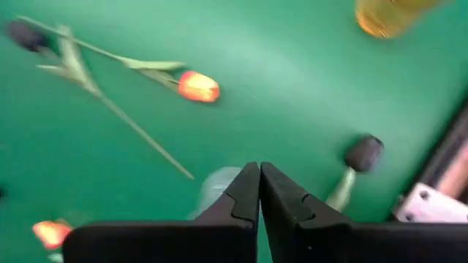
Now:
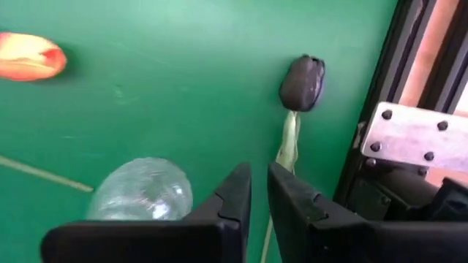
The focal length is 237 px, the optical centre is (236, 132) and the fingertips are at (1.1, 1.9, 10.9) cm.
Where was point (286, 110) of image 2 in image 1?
[346, 166]
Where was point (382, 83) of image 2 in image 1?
[425, 169]
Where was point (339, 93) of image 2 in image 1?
[388, 168]
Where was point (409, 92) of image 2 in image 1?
[448, 184]
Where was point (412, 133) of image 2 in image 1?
[444, 217]
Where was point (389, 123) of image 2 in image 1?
[425, 203]
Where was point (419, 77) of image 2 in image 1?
[458, 175]
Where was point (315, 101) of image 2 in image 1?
[369, 167]
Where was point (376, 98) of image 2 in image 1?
[418, 178]
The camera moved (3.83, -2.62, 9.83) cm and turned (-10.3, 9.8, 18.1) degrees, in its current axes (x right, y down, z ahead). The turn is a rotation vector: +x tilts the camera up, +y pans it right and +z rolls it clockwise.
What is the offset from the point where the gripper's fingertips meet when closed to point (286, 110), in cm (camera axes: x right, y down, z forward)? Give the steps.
Same point in image 1: (346, 166)
Lens distortion: small, but the point shifts too little to triangulate reliably
Estimated depth ≈ 22.0 cm
Right of the camera = (x - centre x) × depth / focal length = (286 - 236) × 22.0 / 237 = 4.6 cm
Down from the camera = (y - centre y) × depth / focal length = (110 - 132) × 22.0 / 237 = -2.0 cm
Offset = (right, down, depth) - fingertips = (4.6, -2.0, 22.0) - (1.1, 1.9, 10.9) = (3.5, -3.9, 11.1) cm
Is that point where the fingertips would close? no
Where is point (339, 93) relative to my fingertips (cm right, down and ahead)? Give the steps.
Same point in image 1: (388, 168)
Lens distortion: small
With the camera's turn undone = (388, 168) rotated by (10.3, -9.8, -18.1) degrees = (334, 86)
Disparity in y = 86 - 93 = -7 px, too small to triangulate
Estimated depth ≈ 21.9 cm
Right of the camera = (x - centre x) × depth / focal length = (339 - 236) × 21.9 / 237 = 9.5 cm
Down from the camera = (y - centre y) × depth / focal length = (93 - 132) × 21.9 / 237 = -3.6 cm
Offset = (right, down, depth) - fingertips = (9.5, -3.6, 21.9) - (1.1, 1.9, 10.9) = (8.4, -5.5, 11.0) cm
Is that point where the fingertips would close? no
